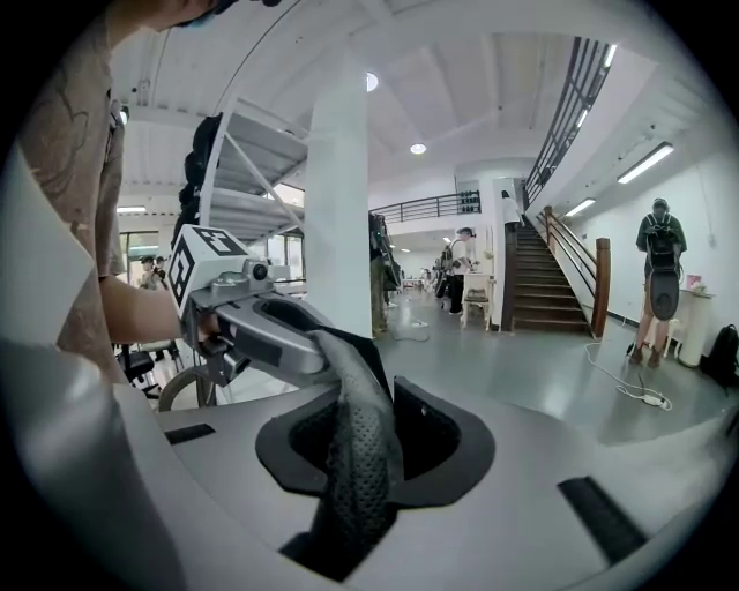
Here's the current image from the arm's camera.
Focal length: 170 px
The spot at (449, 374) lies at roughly 124.0 cm from the camera.
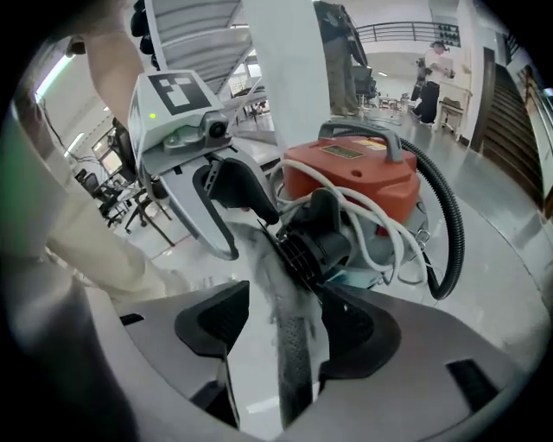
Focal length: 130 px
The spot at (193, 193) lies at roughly 9.5 cm from the camera.
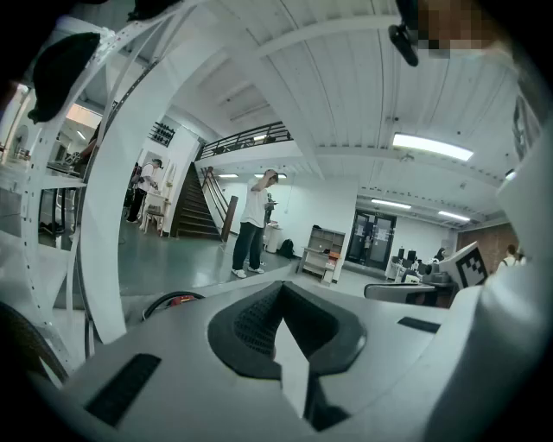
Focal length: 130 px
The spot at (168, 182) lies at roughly 226.4 cm from the camera.
